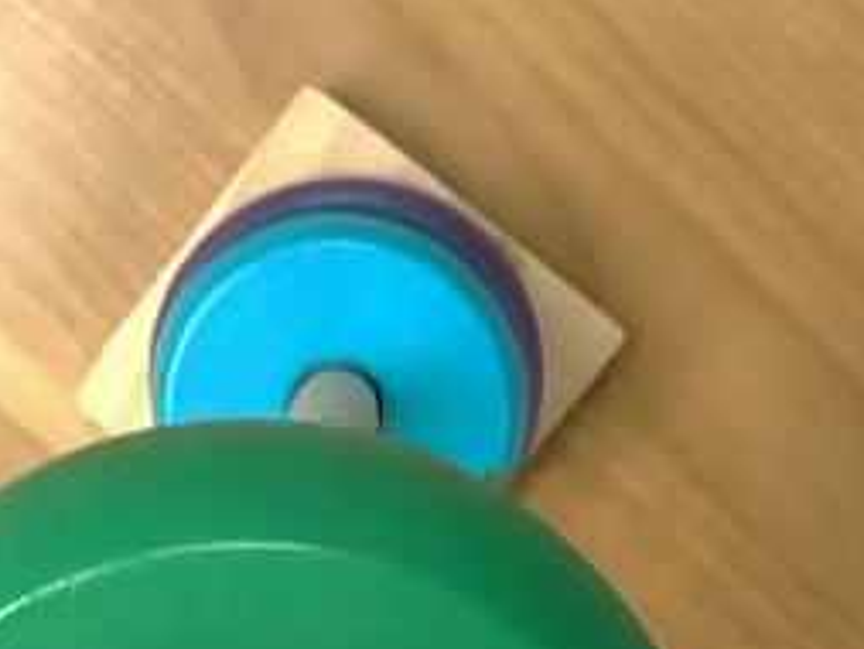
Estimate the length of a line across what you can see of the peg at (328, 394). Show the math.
True size ≈ 1.4 cm
Edge pixels: (295, 389), (379, 403)
Apparent size = √((379 − 295)² + (403 − 389)²) = 85 px
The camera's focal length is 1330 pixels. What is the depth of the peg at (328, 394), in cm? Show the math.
Distance = focal length × true size / apparent size = 1330 × 1.4 / 85 = 21.9 cm
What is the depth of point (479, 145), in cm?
28.6
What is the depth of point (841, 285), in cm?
28.5
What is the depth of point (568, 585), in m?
0.081
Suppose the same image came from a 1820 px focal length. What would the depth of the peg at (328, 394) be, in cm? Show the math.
Distance = focal length × true size / apparent size = 1820 × 1.4 / 85 = 30.0 cm
